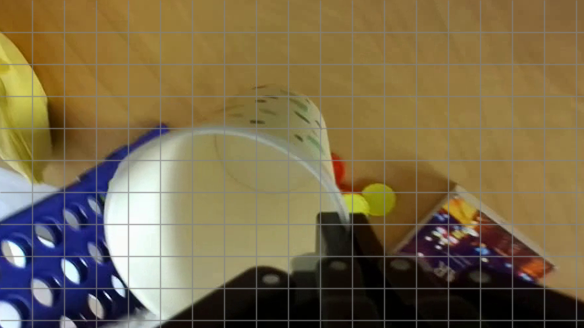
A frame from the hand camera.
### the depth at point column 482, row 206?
430 millimeters

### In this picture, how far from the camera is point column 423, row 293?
115 millimeters

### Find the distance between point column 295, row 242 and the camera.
224 millimeters

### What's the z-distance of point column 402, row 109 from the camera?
429 millimeters

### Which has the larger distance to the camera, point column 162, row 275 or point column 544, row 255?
Point column 544, row 255

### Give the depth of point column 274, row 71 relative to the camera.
444 millimeters

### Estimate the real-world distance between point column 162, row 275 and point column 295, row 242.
64 millimeters

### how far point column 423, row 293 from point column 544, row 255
366 millimeters

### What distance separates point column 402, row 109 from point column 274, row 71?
118 millimeters

